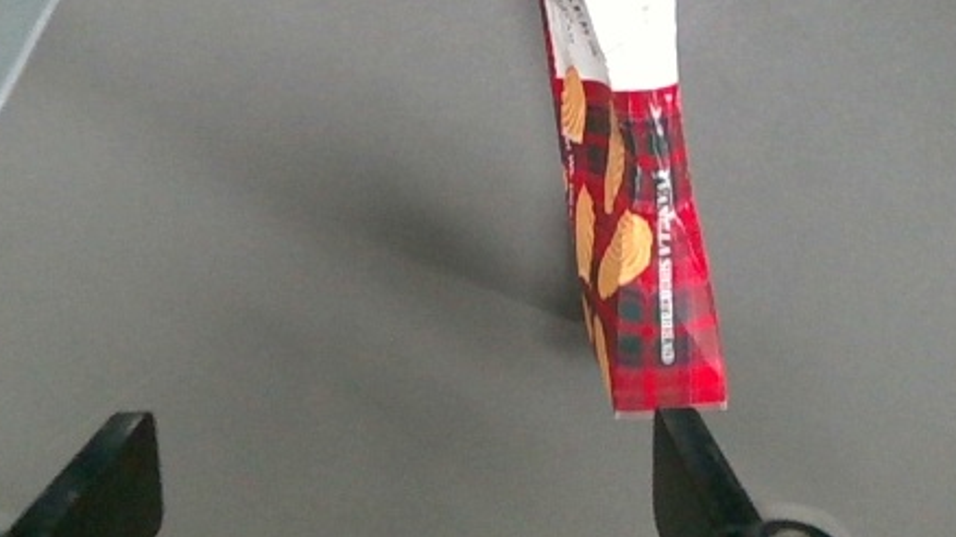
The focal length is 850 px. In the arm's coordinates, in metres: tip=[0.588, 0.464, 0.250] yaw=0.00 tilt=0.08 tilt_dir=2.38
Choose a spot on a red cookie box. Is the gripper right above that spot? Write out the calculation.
Red cookie box: at (631, 160)
Where the gripper would land: (464, 200)
Gap right in the picture ≈ 0.064 m
Gap up in the picture ≈ 0.032 m
Picture right, in the arm's axes = (cos(yaw), sin(yaw)) = (cos(0.00), sin(0.00)) = (1.000, 0.000)
Picture up, in the arm's axes = (-sin(yaw), cos(yaw)) = (0.000, 1.000)
Move = gap right × picture right + gap up × picture up = 0.064 × (1.000, 0.000) + 0.032 × (0.000, 1.000) = (0.064, 0.032) m
Goal = tip + move = (0.588, 0.464) + (0.064, 0.032) = (0.652, 0.496) m
Distance to move = √(0.064² + 0.032²) = 0.072 m
Lined up (within 0.02 m)? 0.072 ≥ 0.02, so no
